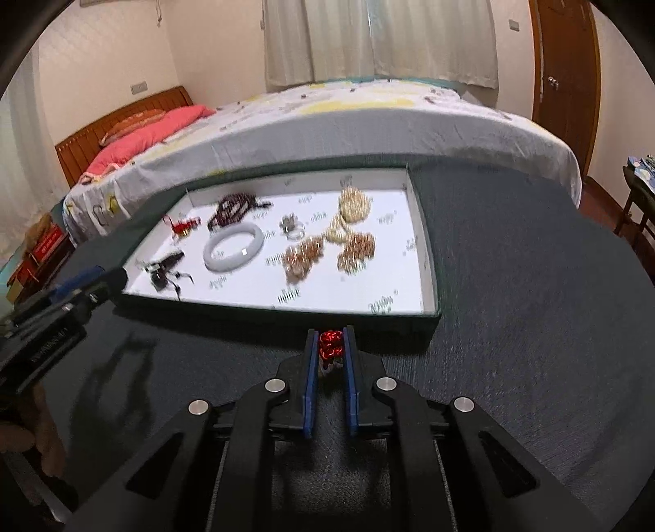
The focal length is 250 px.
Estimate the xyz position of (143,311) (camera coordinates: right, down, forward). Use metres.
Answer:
(-0.198, 0.039, 0.207)

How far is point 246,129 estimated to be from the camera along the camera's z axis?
45.8 centimetres

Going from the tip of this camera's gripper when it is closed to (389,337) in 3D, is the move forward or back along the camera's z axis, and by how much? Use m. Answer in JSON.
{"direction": "forward", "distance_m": 0.031}

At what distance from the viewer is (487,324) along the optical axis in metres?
0.15

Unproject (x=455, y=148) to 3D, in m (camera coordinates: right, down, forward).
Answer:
(0.229, -0.232, 0.381)

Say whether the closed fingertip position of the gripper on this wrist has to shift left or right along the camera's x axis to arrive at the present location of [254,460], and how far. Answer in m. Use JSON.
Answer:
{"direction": "left", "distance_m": 0.019}

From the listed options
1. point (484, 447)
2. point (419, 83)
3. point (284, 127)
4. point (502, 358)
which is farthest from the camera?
point (419, 83)

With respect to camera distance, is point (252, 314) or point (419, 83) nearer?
point (252, 314)

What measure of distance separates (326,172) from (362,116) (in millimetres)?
207

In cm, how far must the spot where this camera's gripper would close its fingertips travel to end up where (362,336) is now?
4.1

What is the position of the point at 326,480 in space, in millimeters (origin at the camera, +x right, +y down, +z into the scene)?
(-3, 111, 101)

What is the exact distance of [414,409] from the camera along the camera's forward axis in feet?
0.21

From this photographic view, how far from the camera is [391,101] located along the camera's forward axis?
45.5 centimetres

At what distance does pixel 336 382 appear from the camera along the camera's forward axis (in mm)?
143

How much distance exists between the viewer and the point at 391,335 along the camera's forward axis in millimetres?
160

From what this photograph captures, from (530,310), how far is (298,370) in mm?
182

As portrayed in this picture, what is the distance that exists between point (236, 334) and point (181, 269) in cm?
12.6

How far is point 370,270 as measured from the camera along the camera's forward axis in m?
0.20

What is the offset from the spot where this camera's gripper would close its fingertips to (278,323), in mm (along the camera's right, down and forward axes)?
(-35, -5, 25)

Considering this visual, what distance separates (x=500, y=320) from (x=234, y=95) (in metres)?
2.25

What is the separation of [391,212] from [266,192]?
16.9 cm

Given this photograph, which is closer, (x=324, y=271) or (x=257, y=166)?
(x=324, y=271)

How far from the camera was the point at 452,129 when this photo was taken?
1.197ft

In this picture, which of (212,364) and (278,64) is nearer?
(212,364)

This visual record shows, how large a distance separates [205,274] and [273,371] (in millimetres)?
133

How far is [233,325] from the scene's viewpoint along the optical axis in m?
0.18

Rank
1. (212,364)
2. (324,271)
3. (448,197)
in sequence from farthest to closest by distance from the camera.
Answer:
(448,197)
(324,271)
(212,364)
